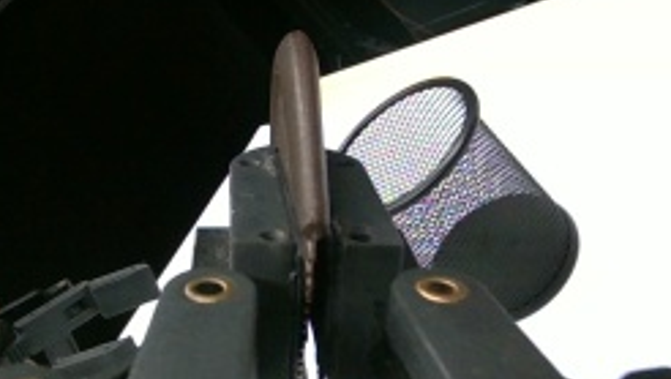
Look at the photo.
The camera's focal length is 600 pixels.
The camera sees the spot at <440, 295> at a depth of 7.8 cm.
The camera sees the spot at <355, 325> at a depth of 8.4 cm.
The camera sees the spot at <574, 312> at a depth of 29.5 cm.
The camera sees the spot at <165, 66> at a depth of 142.8 cm.
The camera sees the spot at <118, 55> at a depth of 133.6 cm.
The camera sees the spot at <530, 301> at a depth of 30.8 cm.
